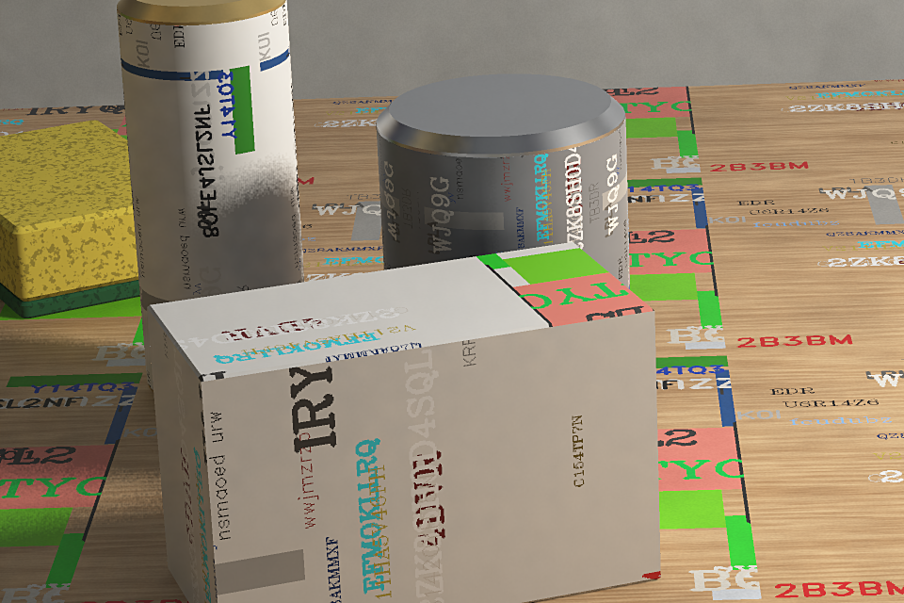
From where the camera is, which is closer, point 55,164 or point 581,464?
point 581,464

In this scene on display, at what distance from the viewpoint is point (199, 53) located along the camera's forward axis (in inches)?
37.83

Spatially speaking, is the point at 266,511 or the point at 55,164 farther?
the point at 55,164

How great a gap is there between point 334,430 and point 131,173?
0.196 metres

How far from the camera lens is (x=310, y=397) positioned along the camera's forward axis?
32.36 inches

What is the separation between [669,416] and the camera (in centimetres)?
98.6

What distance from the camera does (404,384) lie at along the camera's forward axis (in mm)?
829

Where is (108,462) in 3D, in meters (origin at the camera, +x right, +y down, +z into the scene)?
(-0.106, 0.050, 0.971)

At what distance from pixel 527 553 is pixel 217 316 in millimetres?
107

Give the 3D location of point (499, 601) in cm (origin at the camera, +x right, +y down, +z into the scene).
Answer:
(1.3, 8.2, 85.9)

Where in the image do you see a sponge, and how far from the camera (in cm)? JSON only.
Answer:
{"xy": [66, 220], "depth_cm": 109.4}

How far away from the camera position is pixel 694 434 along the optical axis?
97.1 cm

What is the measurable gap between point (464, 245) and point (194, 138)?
109mm

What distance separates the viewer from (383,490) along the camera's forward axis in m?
0.837

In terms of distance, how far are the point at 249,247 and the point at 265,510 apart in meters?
0.173

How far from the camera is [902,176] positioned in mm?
1206

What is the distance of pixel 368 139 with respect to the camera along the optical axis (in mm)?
1283

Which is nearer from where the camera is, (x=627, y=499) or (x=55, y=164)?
(x=627, y=499)

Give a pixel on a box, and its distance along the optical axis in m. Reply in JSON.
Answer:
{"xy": [411, 434], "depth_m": 0.835}
